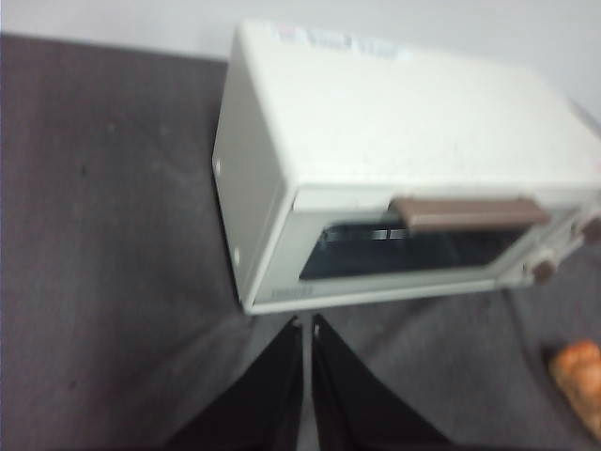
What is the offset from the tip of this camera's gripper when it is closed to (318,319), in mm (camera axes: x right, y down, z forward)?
(2, -1, 7)

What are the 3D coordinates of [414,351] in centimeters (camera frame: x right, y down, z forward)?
(11.3, 13.3, 45.2)

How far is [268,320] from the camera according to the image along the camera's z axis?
1.398ft

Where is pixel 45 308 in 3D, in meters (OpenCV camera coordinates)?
(-0.228, 0.072, 0.373)

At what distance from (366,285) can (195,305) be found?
0.168 meters

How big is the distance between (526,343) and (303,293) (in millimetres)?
293

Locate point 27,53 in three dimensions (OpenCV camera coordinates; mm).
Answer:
(-387, -240, 591)

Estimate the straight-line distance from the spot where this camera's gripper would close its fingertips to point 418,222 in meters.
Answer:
0.186

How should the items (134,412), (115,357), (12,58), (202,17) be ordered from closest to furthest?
(134,412)
(115,357)
(12,58)
(202,17)

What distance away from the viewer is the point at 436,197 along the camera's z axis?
1.026 ft

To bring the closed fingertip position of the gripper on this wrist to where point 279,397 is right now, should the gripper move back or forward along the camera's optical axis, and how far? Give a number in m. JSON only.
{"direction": "back", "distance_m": 0.046}

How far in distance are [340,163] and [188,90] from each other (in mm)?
438

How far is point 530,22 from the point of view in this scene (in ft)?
2.507

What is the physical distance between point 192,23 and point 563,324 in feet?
2.237

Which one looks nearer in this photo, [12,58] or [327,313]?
[327,313]

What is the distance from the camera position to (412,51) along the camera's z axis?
17.22 inches

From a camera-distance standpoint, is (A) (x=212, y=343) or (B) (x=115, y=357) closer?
(B) (x=115, y=357)

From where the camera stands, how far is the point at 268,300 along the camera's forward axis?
1.270ft

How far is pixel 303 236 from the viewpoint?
0.315m

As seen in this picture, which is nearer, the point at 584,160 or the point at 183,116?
the point at 584,160

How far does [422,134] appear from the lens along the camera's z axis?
336 mm

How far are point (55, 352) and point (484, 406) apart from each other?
0.402 m

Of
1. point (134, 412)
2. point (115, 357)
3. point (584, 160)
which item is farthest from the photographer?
point (584, 160)

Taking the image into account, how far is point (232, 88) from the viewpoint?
39.4 centimetres

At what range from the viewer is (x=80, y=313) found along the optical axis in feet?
1.244

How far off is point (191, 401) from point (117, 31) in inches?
22.15

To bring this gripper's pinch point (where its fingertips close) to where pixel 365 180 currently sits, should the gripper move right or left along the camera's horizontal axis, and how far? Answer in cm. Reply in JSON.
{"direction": "right", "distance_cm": 3.8}
